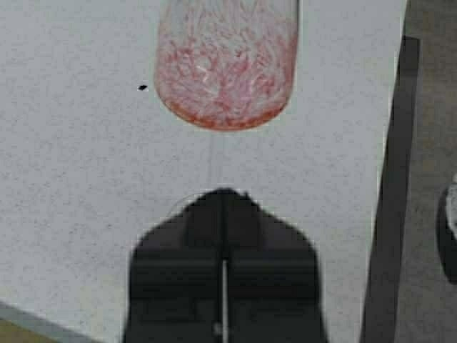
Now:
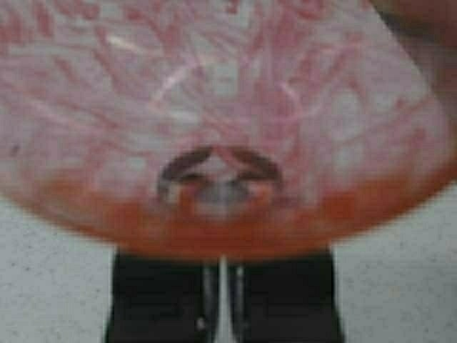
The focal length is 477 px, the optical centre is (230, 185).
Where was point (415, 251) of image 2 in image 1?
[324, 170]
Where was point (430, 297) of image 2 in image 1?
[319, 192]
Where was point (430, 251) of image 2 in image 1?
[331, 172]
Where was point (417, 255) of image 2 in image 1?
[324, 172]
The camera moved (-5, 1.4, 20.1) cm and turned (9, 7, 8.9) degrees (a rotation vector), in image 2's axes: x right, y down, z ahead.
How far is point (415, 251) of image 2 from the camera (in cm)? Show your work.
Match in image 1: (324, 170)
Lens distortion: small
Corrected for the turn = (324, 170) rotated by (-9, -7, -8.9) degrees = (267, 235)
Disparity in x = 267 - 415 = -148 px
Pixels from centre = 267 - 230 = 37 px
Depth = (focal length * move right - pixels from centre * move ahead) / disparity = (477 * (-5) - 37 * 20.1) / (-148) = (-2385 - 743.7) / (-148) = -3128.7 / (-148) = 21.1 cm
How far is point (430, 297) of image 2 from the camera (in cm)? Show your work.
Match in image 1: (319, 192)
Lens distortion: small
Corrected for the turn = (319, 192) rotated by (-9, -7, -8.9) degrees = (266, 257)
Disparity in x = 266 - 430 = -164 px
Pixels from centre = 266 - 230 = 36 px
Depth = (focal length * move right - pixels from centre * move ahead) / disparity = (477 * (-5) - 36 * 20.1) / (-164) = (-2385 - 723.6) / (-164) = -3108.6 / (-164) = 19.0 cm
